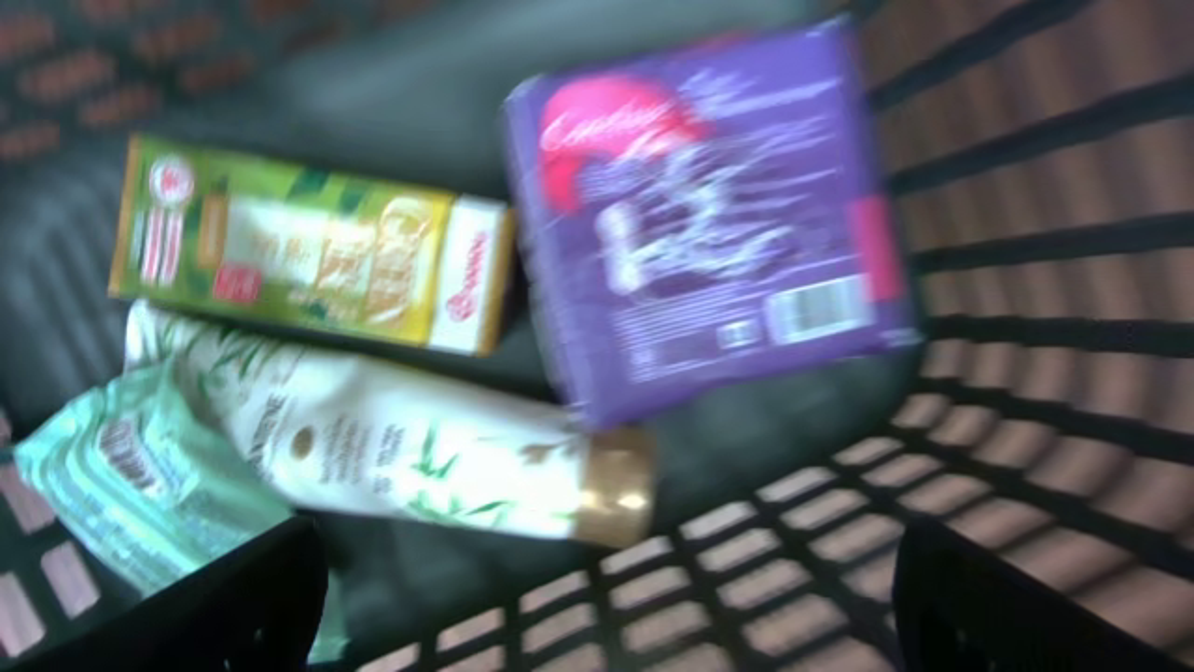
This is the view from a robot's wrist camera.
What's the actual width across the purple liner packet at (711, 252)?
126 millimeters
The purple liner packet at (711, 252) — depth?
207 millimeters
